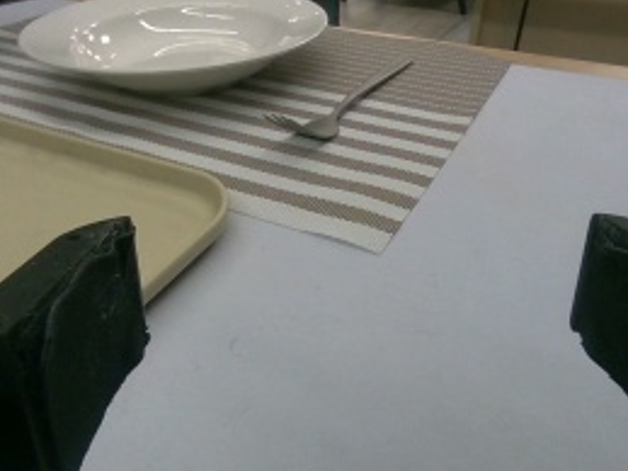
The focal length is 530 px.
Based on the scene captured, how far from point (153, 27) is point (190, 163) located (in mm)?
211

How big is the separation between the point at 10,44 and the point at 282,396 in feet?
1.45

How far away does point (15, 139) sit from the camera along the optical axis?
0.987ft

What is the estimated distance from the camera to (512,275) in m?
0.21

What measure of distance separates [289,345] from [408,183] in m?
0.12

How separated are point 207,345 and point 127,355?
95 mm

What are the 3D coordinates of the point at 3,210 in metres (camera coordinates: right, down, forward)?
(-0.146, -0.012, 0.250)

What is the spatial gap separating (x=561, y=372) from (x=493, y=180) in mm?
124

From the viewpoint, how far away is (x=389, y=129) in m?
0.32

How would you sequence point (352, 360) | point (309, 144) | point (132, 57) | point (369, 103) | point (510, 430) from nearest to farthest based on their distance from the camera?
point (510, 430) < point (352, 360) < point (309, 144) < point (369, 103) < point (132, 57)

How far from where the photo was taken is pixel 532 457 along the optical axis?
14.7cm

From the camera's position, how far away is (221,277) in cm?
21.5

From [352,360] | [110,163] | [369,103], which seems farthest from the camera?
[369,103]

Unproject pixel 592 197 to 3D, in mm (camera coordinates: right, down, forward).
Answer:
(137, -18, 256)

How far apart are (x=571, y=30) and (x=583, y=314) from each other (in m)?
1.54

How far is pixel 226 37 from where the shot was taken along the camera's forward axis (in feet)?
1.43

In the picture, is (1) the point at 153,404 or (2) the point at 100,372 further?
(1) the point at 153,404

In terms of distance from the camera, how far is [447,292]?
0.20 metres

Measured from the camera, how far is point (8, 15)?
53.9 centimetres

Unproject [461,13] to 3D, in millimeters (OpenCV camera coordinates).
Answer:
(909, -1360, 3261)

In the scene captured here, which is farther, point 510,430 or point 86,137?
point 86,137

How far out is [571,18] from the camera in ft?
4.51

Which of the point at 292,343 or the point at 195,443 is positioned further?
the point at 292,343
